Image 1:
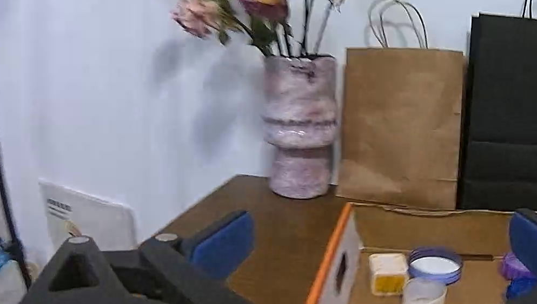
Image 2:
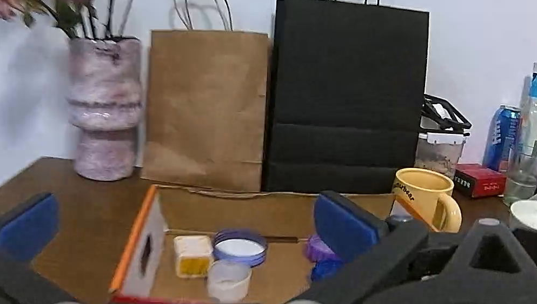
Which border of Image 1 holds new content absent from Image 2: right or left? Left.
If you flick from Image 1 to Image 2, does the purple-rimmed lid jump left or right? Left.
